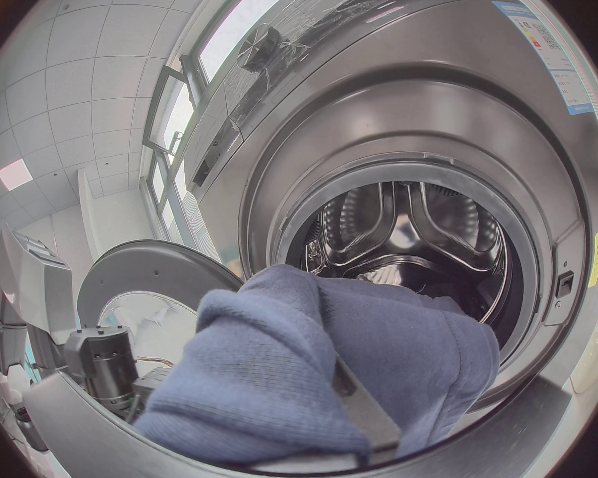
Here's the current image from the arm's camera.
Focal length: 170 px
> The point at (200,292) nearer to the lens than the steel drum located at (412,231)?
Yes
